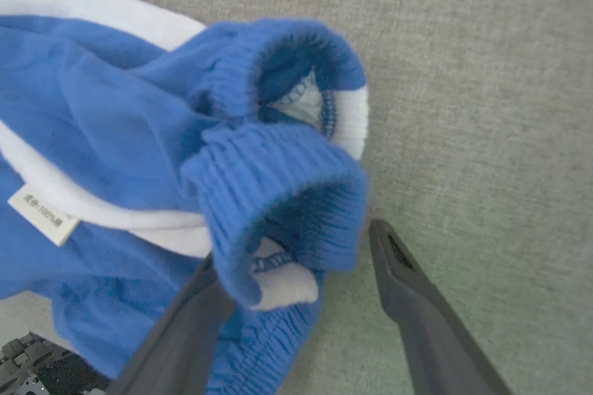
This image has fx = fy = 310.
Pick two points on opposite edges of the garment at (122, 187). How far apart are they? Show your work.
Physical size ≈ 12.4 cm
Opposite edges: (93, 363), (153, 7)
Size in pixels = √((153 − 93)² + (363 − 7)²) = 361 px
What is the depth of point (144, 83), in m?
0.079
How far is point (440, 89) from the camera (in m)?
0.098
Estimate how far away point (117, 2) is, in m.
0.102
